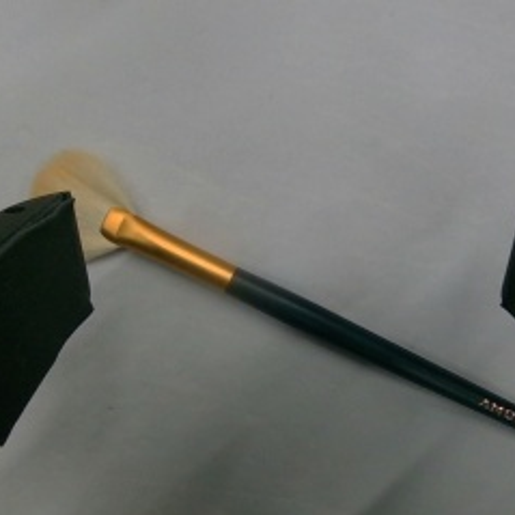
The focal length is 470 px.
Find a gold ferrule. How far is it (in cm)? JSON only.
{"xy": [128, 231], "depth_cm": 12.1}
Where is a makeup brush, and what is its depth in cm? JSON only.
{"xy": [74, 173], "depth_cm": 12.4}
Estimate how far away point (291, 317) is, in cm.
12.2
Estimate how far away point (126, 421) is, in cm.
12.2
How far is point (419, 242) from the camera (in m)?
0.129
